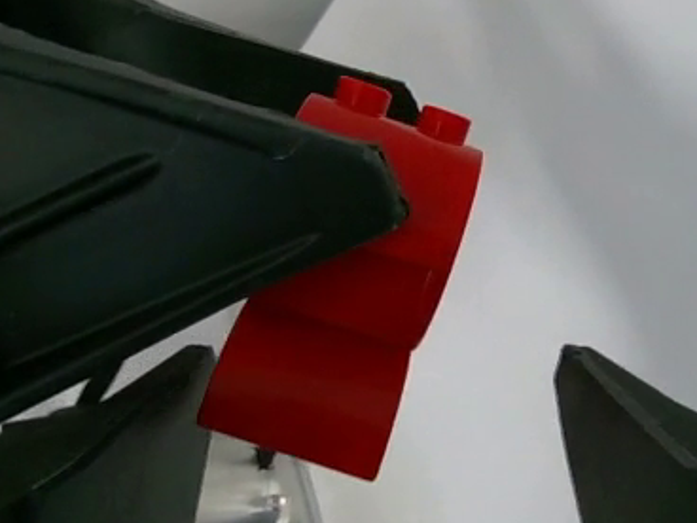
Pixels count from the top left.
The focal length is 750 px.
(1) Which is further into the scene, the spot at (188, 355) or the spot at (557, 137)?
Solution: spot at (557, 137)
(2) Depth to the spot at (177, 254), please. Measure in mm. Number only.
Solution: 112
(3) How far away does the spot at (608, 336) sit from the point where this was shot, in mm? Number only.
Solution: 309
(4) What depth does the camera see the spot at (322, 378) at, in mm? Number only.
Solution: 120
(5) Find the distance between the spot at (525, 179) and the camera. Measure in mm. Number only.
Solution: 355
